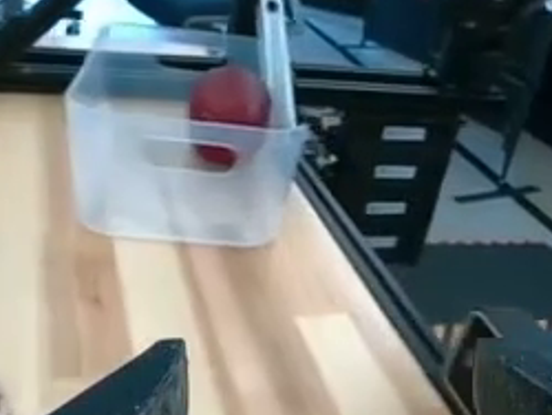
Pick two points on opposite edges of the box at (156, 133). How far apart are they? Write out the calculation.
Real size ≈ 13.4 cm
Endpoints: (68, 126), (304, 146)
Size in the image = sqrt((304 - 68)^2 + (146 - 126)^2) = 237 px
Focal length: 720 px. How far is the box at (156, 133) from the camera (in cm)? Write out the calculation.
Depth = focal length * real size / size in the image = 720 * 13.4 / 237 = 40.7 cm
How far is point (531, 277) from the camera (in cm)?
226.5
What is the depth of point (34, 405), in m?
0.304
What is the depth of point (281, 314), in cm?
39.1
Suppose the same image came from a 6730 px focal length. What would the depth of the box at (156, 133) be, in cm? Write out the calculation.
Depth = focal length * real size / size in the image = 6730 * 13.4 / 237 = 380.5 cm
